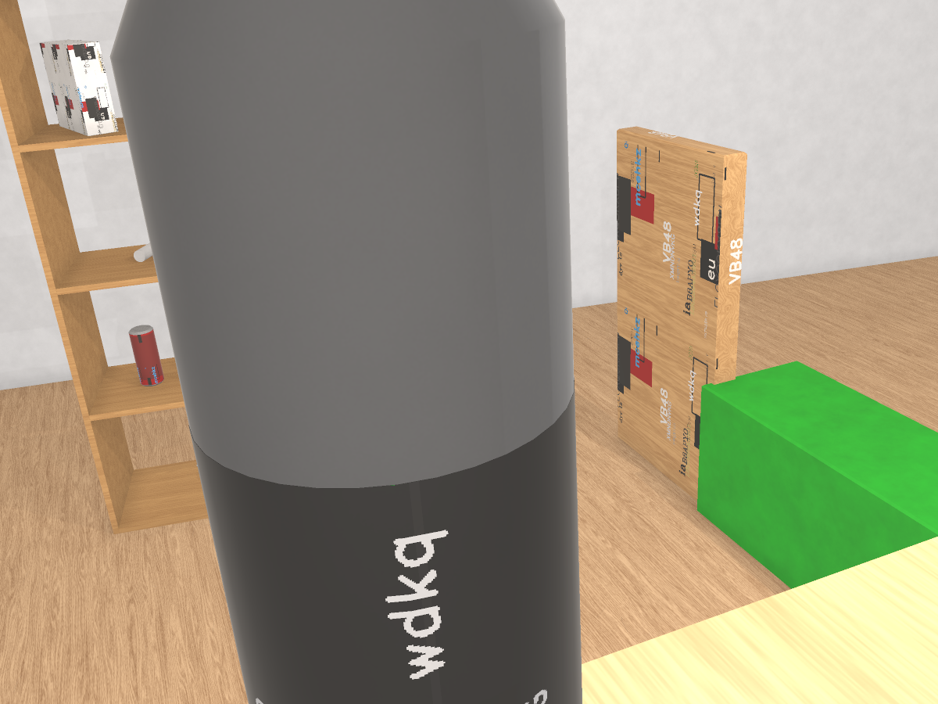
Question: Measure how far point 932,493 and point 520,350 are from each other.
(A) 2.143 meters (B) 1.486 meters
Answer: B

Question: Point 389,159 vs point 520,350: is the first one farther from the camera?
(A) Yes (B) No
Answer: B

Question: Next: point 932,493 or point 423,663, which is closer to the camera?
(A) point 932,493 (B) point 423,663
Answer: B

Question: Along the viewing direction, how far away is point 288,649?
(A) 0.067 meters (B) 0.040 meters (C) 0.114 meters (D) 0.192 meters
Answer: D

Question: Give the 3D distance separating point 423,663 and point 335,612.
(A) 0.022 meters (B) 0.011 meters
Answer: A

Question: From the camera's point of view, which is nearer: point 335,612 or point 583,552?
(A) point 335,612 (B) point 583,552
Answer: A

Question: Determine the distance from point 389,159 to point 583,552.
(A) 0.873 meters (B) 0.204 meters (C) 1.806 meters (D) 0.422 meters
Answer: C

